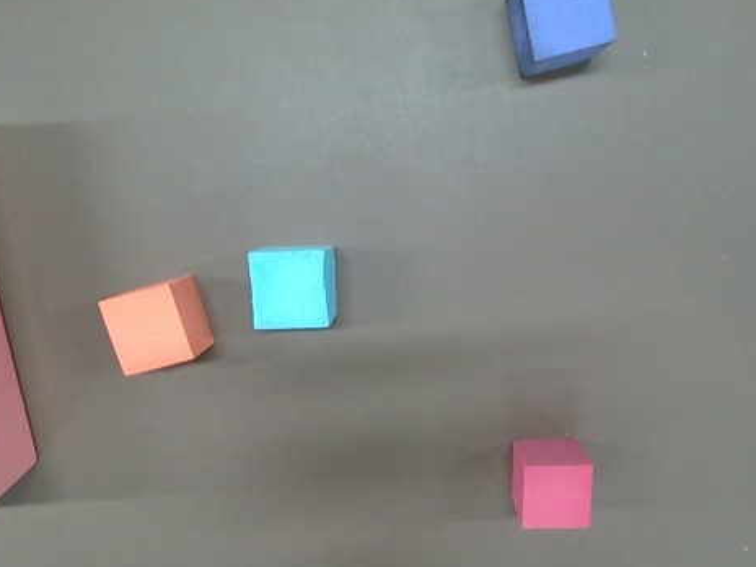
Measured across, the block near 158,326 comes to 79 millimetres.
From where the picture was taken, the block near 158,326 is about 494 millimetres away.
